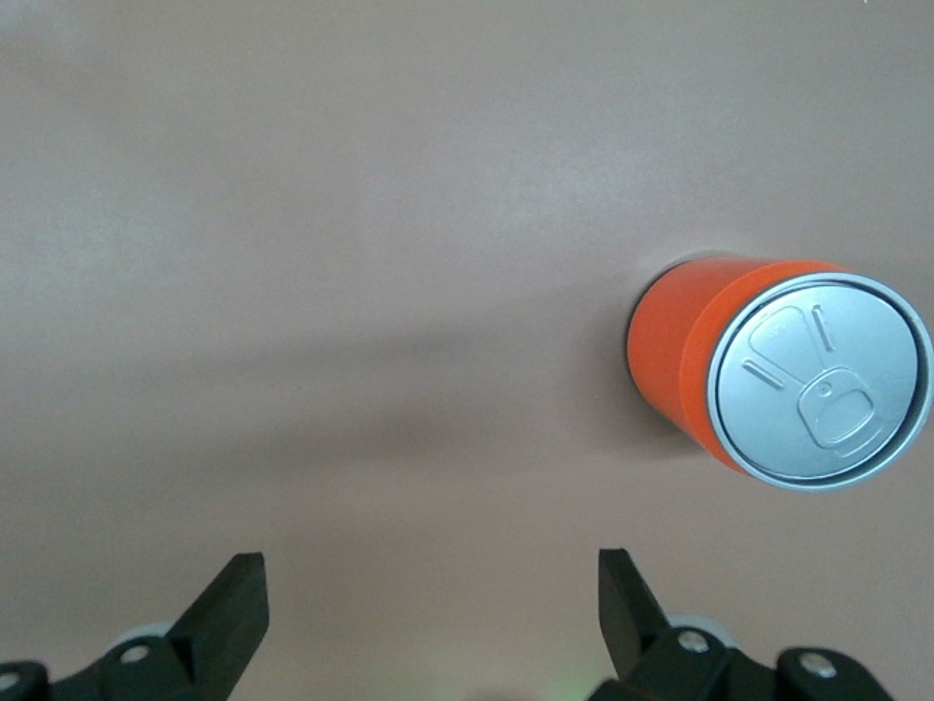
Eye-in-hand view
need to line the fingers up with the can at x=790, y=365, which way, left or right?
Right
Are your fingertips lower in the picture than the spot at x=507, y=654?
No
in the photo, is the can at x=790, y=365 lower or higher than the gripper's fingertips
Higher
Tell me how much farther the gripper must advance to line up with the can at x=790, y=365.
24.7 cm
